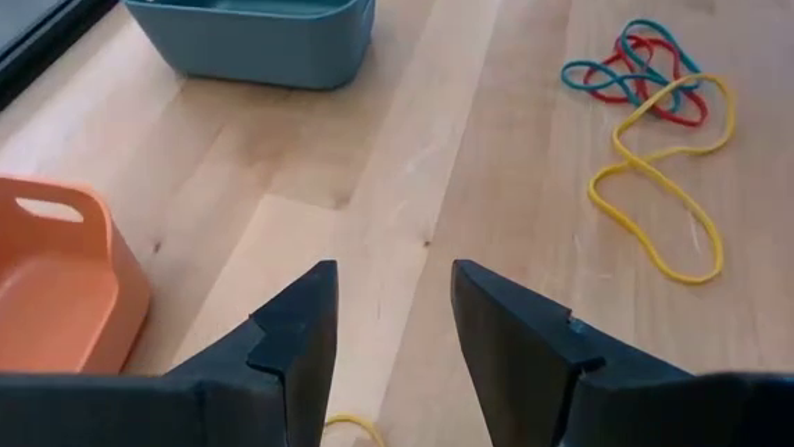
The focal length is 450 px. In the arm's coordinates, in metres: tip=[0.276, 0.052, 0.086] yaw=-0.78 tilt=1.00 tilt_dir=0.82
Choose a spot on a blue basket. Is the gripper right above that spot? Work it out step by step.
Blue basket: at (254, 18)
Where the gripper would land: (389, 395)
Offset right in the image ~ -0.064 m
Offset up in the image ~ 0.177 m
Image right, in the arm's axes = (cos(yaw), sin(yaw)) = (cos(-0.78), sin(-0.78)) = (0.711, -0.703)
Image up, in the arm's axes = (-sin(yaw), cos(yaw)) = (0.703, 0.711)
Move = offset right * image right + offset up * image up = -0.064 * (0.711, -0.703) + 0.177 * (0.703, 0.711) = (0.079, 0.171) m
Goal = tip + move = (0.276, 0.052) + (0.079, 0.171) = (0.355, 0.223) m
Distance to move = sqrt(0.079**2 + 0.171**2) = 0.188 m
Lined up (within 0.02 m)? 0.188 >= 0.02, so no
